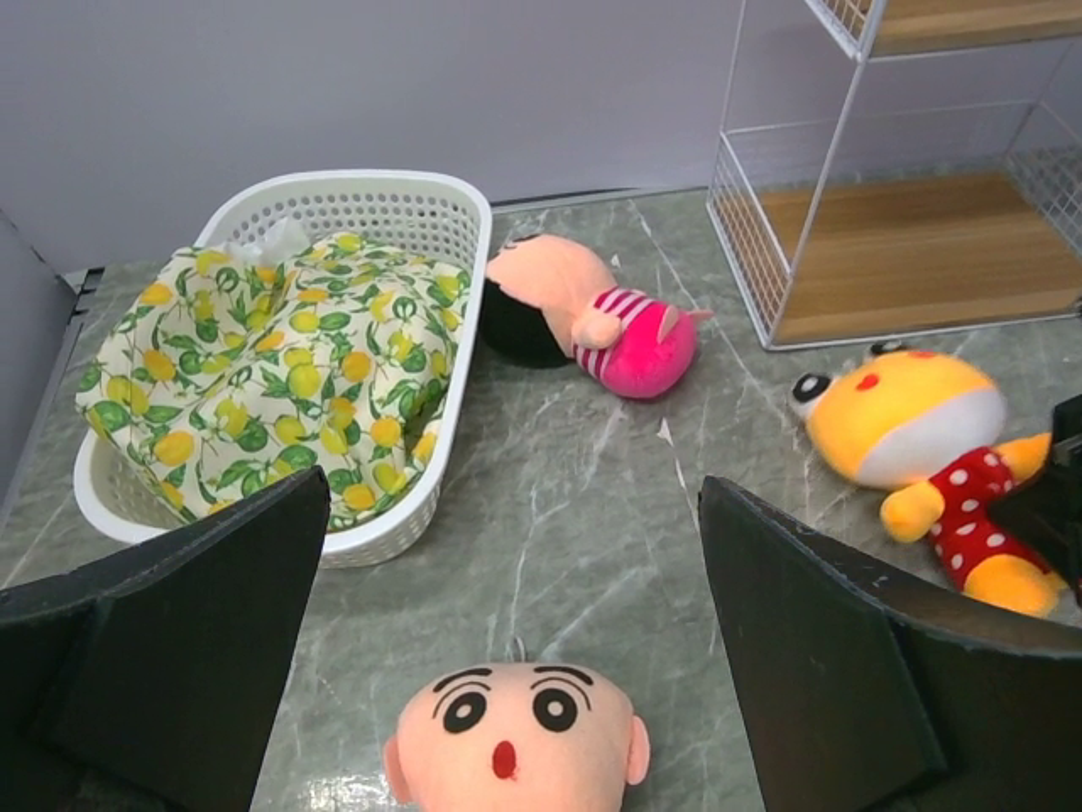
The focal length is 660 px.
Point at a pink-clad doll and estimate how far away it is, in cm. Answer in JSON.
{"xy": [553, 312], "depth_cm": 48.8}
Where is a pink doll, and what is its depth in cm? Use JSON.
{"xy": [513, 736], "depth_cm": 30.2}
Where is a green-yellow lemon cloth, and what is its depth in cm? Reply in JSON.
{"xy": [242, 376], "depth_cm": 43.6}
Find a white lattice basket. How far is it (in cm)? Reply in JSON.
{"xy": [433, 215], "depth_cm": 58.6}
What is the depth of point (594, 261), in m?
0.502
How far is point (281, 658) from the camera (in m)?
0.124
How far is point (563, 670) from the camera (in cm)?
33.7
